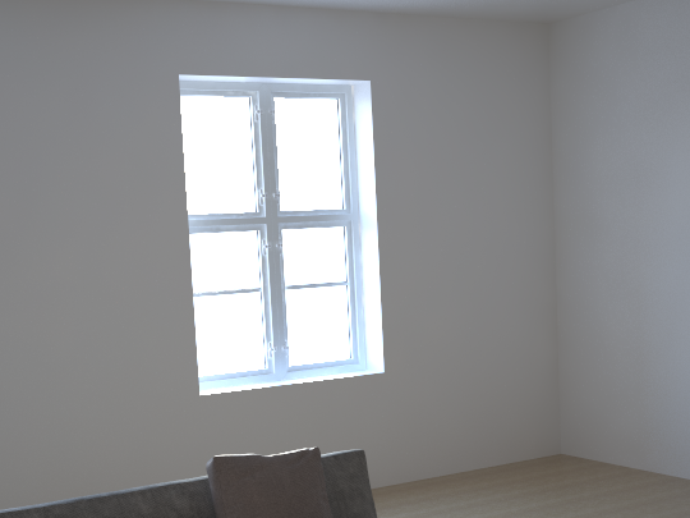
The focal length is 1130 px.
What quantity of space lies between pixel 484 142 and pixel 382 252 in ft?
3.35

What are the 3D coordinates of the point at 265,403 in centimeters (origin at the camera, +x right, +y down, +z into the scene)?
(-45, 81, 633)

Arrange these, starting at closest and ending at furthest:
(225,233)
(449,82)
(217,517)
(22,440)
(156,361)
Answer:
(217,517) → (22,440) → (156,361) → (225,233) → (449,82)

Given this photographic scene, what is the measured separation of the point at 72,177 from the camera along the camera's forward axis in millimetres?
5789

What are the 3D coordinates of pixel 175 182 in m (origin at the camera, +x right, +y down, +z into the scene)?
(-0.90, -0.40, 6.08)

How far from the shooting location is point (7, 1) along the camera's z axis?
5.64 meters

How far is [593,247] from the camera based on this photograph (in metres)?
7.14

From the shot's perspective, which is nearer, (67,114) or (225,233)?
(67,114)

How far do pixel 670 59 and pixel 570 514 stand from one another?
104 inches

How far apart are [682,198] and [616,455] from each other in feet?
5.48

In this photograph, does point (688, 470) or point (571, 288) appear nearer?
point (688, 470)

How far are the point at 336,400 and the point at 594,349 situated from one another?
1.75m

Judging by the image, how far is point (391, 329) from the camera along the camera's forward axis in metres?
6.78

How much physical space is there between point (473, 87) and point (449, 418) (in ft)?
6.72

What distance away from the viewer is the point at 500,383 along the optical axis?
7.21 meters

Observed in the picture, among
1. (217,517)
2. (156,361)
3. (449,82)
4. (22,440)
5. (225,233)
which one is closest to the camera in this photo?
(217,517)

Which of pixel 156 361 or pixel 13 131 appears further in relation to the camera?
pixel 156 361

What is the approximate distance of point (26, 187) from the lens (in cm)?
567

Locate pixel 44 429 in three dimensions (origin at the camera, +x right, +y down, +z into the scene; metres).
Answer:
(-1.53, 0.86, 5.68)

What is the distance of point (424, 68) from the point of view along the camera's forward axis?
22.7 feet

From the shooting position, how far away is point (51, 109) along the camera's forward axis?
5.74m

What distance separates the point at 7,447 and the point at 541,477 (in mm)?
3135

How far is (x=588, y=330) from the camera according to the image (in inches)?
284
